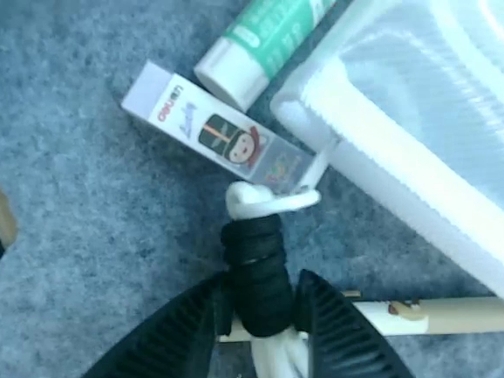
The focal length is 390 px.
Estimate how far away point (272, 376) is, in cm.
11.1
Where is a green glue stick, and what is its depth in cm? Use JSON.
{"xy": [265, 35], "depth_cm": 11.9}
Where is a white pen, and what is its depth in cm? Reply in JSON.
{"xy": [253, 249], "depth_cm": 10.8}
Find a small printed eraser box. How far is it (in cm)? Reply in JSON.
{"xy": [218, 131], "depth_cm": 11.6}
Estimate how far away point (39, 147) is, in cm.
12.6
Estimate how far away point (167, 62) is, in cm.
12.7
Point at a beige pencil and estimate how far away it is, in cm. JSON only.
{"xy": [423, 314], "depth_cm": 12.7}
